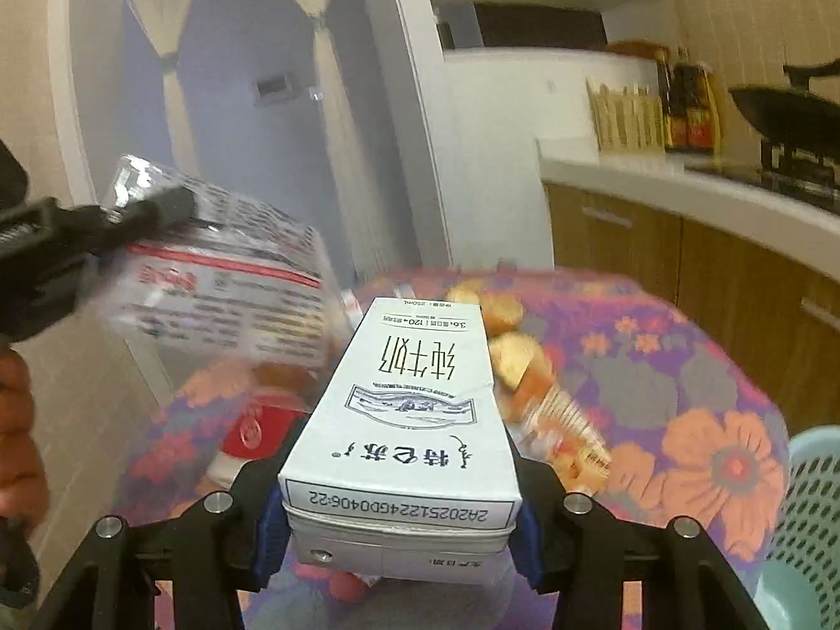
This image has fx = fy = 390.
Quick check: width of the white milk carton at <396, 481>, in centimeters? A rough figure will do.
5 centimeters

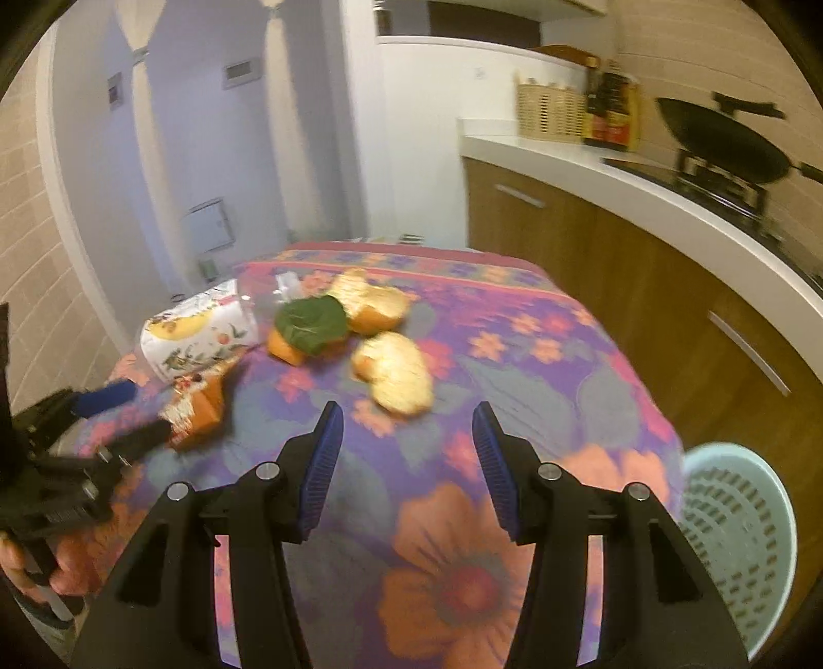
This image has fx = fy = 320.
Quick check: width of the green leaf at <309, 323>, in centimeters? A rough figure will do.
5 centimeters

